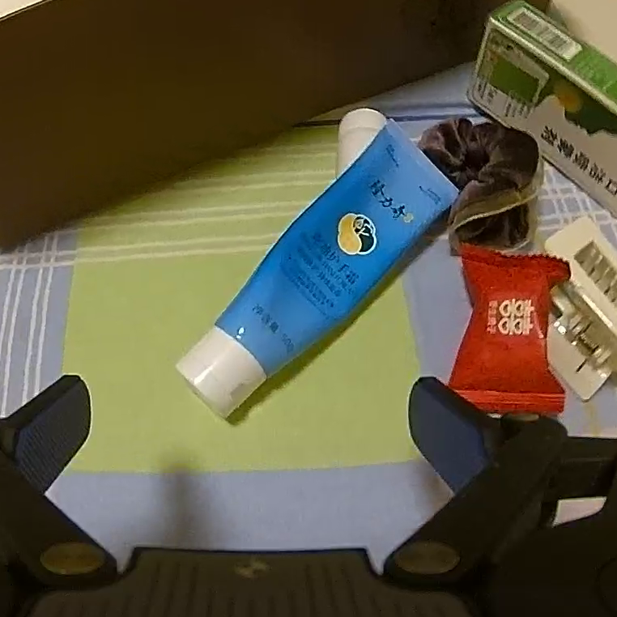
Prompt: the blue hand cream tube, width
Give it in cm. Return JSON.
Response: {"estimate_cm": 4.2}

Prompt: How far is the blue hand cream tube at (317, 274) located from the brown box at (61, 59) (cm)? Return JSON.
Response: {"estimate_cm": 12.7}

